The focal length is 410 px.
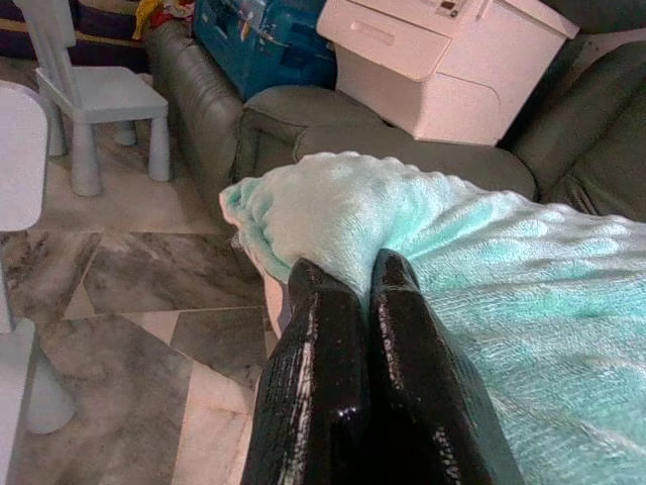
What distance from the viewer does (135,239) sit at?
3.923ft

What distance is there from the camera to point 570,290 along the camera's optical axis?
0.119 metres

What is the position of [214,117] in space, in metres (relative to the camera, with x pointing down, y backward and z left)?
(-0.324, -1.061, 0.294)

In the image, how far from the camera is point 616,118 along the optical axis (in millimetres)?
874

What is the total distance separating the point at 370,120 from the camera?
86.0 centimetres

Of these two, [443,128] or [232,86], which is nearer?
[443,128]

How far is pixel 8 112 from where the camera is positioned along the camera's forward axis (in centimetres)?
46.4

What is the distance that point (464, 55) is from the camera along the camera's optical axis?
741 mm

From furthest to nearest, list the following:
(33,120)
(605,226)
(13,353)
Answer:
(13,353)
(33,120)
(605,226)

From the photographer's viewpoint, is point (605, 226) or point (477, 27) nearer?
point (605, 226)

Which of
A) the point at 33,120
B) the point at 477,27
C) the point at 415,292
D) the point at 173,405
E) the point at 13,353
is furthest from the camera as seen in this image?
the point at 173,405

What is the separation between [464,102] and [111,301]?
37.29 inches

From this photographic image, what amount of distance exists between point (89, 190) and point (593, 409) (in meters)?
1.430

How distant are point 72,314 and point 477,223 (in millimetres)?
1069

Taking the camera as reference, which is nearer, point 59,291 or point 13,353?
point 13,353

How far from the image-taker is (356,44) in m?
0.829

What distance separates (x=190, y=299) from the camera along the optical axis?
3.600 ft

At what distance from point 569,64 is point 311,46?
2.093 feet

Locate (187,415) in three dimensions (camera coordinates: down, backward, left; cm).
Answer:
(37.1, -87.7, 30.2)

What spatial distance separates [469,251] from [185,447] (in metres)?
0.886

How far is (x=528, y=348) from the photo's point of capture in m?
0.095

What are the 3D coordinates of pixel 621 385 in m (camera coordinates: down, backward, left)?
(0.030, -0.086, -0.062)

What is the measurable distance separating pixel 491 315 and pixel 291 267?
0.172 feet
